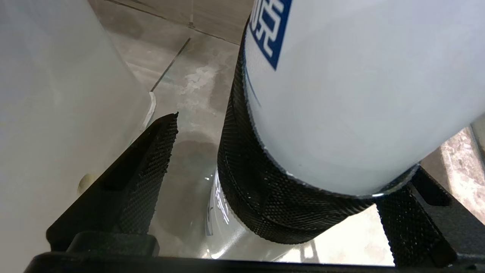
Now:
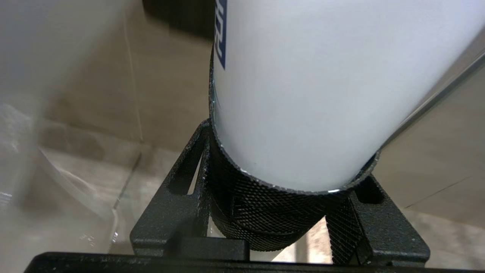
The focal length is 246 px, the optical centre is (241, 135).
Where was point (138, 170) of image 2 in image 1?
[185, 55]
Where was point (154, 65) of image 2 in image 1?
out of view
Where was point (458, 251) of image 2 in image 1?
out of view
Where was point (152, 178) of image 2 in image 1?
[202, 65]
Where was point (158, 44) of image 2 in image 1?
out of view
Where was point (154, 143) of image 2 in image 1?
[208, 27]
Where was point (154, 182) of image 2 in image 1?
[206, 70]
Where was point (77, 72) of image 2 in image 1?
out of view
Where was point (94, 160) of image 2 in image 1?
[130, 36]
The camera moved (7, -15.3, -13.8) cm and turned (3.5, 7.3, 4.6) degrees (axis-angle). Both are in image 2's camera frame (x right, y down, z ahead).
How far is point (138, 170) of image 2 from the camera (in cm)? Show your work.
Same point in image 1: (185, 55)
Lens distortion: small
Without the rotation = (185, 55) rotated by (-3.5, -7.3, -4.6) degrees = (146, 75)
Shift in y = 75 − 170 = -95 px
Pixels from centre = 75 − 135 = -60 px
Depth = (focal length × move down − pixels from centre × move ahead) / shift = (246 × (-15.3) − (-60) × (-13.8)) / (-95) = (-3763.8 − 828) / (-95) = -4591.8 / (-95) = 48.3 cm
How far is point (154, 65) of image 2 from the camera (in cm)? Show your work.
Same point in image 1: out of view, so can't triangulate
Depth by eye ≈ 37.4 cm
